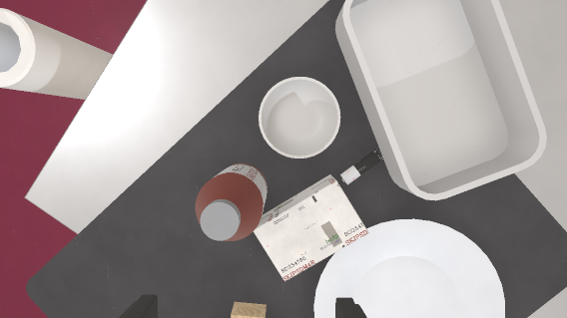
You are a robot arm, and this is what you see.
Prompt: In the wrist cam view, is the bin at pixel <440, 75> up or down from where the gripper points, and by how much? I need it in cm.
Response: Up: 11.9 cm.

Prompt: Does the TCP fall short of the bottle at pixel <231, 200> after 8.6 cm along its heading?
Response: Yes.

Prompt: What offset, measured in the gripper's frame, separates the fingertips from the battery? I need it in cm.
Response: Right: 10.5 cm, then up: 1.7 cm, then forward: 32.1 cm.

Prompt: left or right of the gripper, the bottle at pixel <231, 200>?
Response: Left.

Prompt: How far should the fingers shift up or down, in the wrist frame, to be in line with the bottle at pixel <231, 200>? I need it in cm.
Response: Up: 0.2 cm.

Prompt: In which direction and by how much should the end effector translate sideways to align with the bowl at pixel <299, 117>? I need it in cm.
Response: Right: 3.6 cm.

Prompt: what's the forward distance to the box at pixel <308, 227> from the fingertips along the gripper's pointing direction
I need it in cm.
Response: Around 28.2 cm.

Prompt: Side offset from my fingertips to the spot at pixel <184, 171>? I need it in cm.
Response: Left: 10.0 cm.

